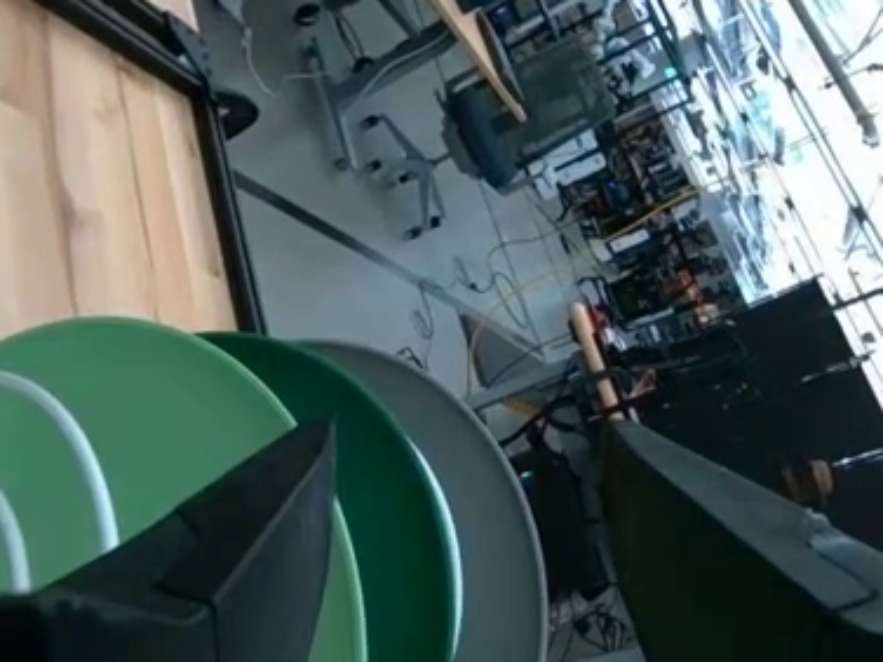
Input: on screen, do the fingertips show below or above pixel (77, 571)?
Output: above
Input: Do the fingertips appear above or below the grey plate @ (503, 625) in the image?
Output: above
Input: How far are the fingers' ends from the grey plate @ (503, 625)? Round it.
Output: roughly 27 centimeters
